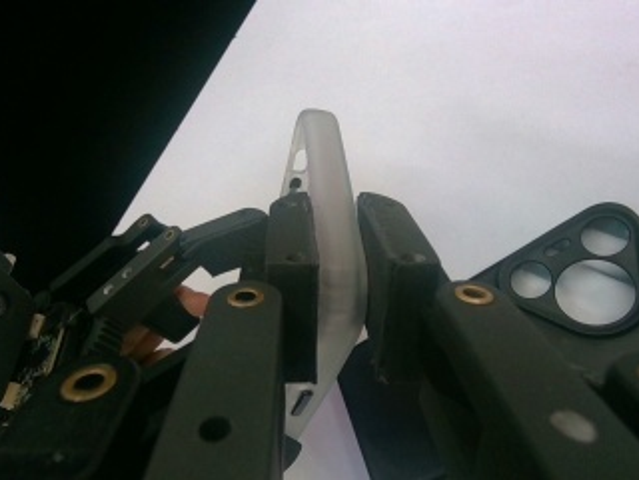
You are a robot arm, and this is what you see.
The photo places pixel x=472, y=317 at a depth of seven centimetres.
The camera is separated from the black case seen at x=600, y=289 by twenty centimetres.
For pixel x=572, y=325 versus pixel x=466, y=203, closer to the camera is pixel x=572, y=325.
